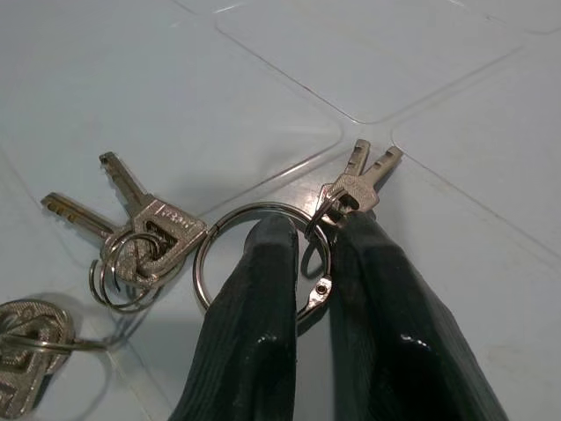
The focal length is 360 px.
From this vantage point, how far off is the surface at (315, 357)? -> Roughly 8.9 cm from the viewpoint.
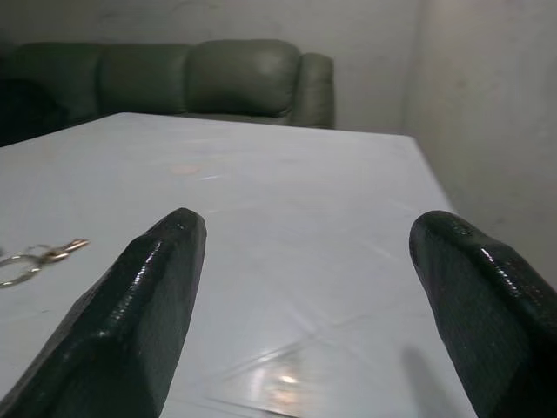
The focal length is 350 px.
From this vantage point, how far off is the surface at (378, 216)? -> Roughly 41.6 cm from the viewpoint.
